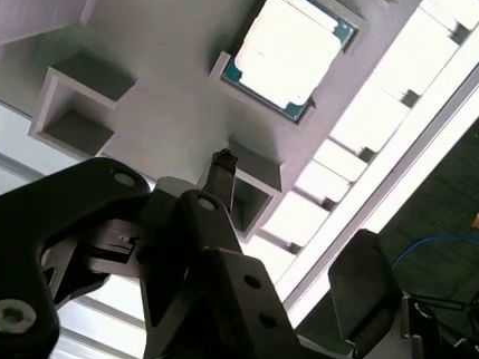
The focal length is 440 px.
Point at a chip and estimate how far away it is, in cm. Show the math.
Position in the image: (288, 49)
Edges: (258, 96), (315, 3)
Apparent span = √((315 - 258)² + (96 - 3)²) = 109 px
Real span ≈ 5.1 cm
Depth = focal length × real span / apparent span = 440 × 5.1 / 109 = 20.6 cm
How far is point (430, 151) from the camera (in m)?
0.264
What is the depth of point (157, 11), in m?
0.221
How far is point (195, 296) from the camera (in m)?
0.094
